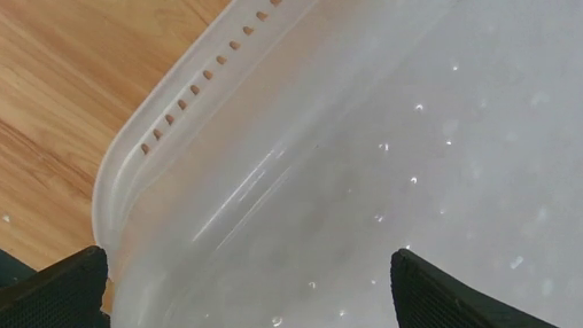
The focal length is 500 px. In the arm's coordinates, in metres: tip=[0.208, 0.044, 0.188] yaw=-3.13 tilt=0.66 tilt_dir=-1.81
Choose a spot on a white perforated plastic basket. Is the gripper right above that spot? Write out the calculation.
White perforated plastic basket: at (461, 92)
Where the gripper would land: (235, 231)
Gap right in the picture ≈ 0.081 m
Gap up in the picture ≈ 0.047 m
Picture right, in the arm's axes = (cos(yaw), sin(yaw)) = (cos(-3.13), sin(-3.13)) = (-1.000, -0.012)
Picture up, in the arm's axes = (-sin(yaw), cos(yaw)) = (0.012, -1.000)
Move = gap right × picture right + gap up × picture up = 0.081 × (-1.000, -0.012) + 0.047 × (0.012, -1.000) = (-0.080, -0.048) m
Goal = tip + move = (0.208, 0.044) + (-0.080, -0.048) = (0.128, -0.004) m
Length of the move = √((-0.080)² + (-0.048)²) = 0.093 m
Lined up (within 0.02 m)? 0.093 ≥ 0.02, so no
